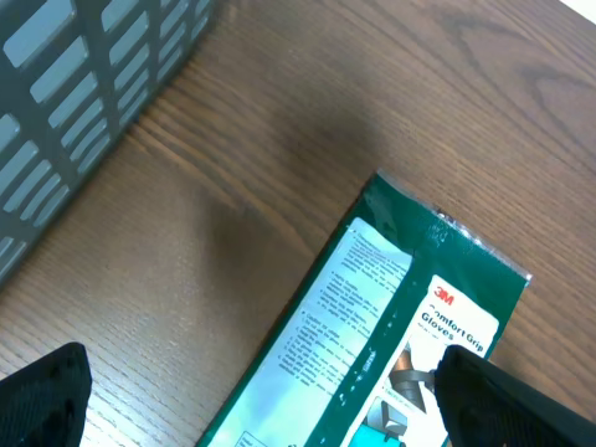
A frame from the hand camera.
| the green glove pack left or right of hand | Right. |
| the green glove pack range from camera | 0.28 m. |
